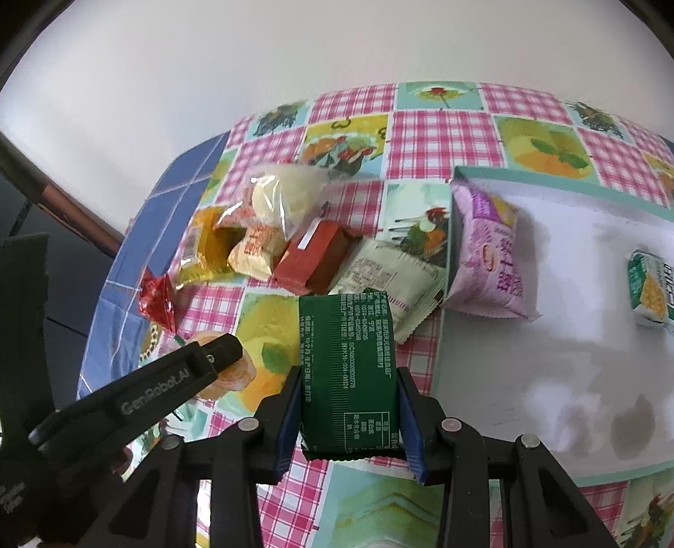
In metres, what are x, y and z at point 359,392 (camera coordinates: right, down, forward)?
(0.008, 0.045, 0.097)

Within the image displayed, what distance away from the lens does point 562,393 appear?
0.395 ft

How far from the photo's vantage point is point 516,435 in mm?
122

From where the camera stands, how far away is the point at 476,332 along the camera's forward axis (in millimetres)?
165

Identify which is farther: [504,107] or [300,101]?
[300,101]

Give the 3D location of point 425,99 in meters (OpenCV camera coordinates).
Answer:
(0.112, -0.234, 0.291)

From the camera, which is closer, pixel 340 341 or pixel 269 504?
pixel 340 341

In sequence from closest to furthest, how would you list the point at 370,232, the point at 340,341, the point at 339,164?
1. the point at 340,341
2. the point at 370,232
3. the point at 339,164

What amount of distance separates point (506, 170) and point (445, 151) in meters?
0.078

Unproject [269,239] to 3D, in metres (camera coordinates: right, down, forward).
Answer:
(-0.060, -0.031, 0.236)

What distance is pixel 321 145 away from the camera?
31.8 centimetres

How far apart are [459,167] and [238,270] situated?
0.221m

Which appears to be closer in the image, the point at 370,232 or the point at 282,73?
the point at 370,232

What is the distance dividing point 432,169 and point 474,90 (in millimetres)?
180

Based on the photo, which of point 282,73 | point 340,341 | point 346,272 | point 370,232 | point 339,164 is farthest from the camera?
point 282,73

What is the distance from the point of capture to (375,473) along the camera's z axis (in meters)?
0.143

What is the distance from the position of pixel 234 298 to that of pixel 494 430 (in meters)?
0.251

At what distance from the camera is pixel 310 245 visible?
0.220m

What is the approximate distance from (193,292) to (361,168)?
23.5cm

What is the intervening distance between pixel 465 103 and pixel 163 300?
0.434 m

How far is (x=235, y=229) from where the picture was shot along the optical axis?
28.6 cm

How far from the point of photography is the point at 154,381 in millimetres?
71

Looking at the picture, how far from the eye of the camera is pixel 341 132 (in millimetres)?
314
